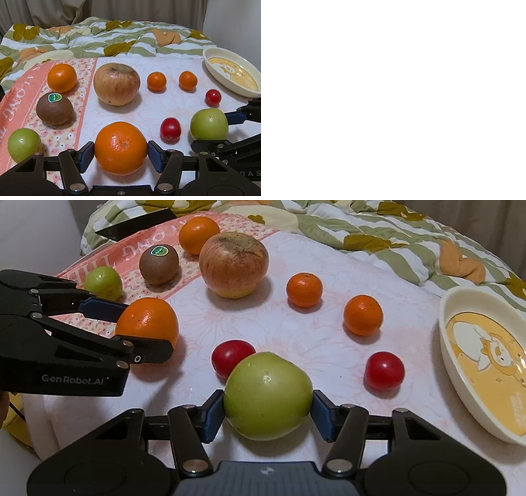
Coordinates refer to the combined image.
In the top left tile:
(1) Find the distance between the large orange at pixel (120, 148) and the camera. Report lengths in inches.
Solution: It's roughly 5.0 in from the lens.
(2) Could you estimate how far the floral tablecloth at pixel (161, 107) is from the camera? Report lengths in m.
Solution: 0.241 m.
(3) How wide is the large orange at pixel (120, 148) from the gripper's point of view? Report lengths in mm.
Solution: 51 mm, roughly.
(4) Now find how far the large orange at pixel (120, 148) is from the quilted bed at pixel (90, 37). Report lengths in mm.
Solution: About 860 mm.
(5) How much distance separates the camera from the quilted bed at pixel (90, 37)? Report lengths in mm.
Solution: About 818 mm.
